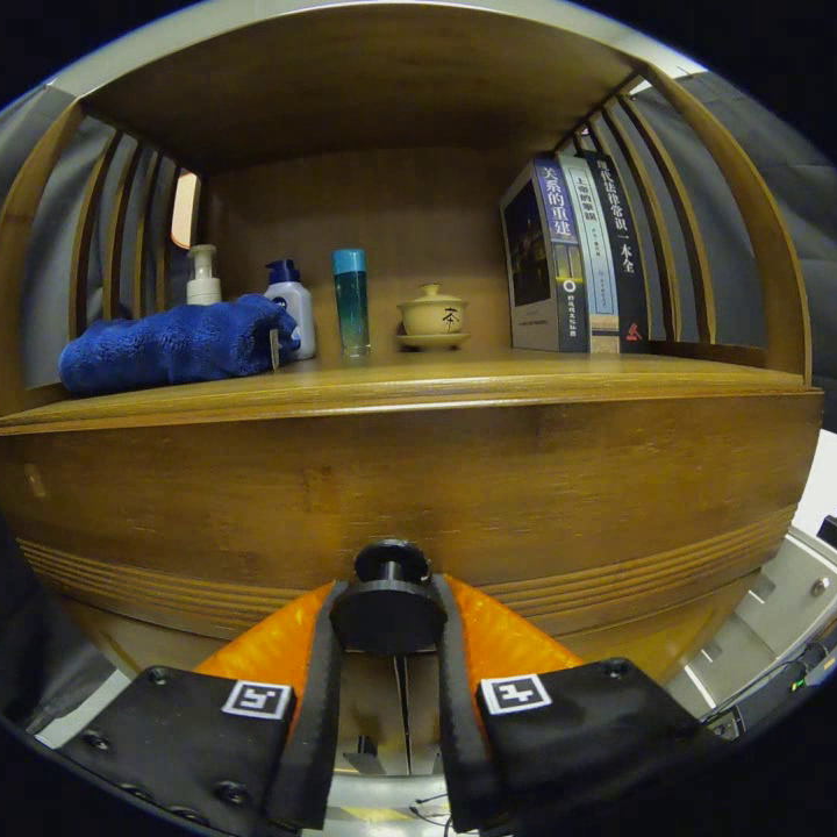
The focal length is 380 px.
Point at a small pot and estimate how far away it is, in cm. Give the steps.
Position in the image: (431, 312)
Endpoints: (400, 309), (464, 309)
Size in the image = 464 - 400 = 64 px
Actual size: about 7.4 cm
Distance from the camera = focal length * actual size / size in the image = 380 * 7.4 / 64 = 43.9 cm
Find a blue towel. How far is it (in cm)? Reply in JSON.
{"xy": [194, 344], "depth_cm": 22.2}
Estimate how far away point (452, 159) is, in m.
0.416
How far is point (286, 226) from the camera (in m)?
0.454
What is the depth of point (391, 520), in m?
0.161
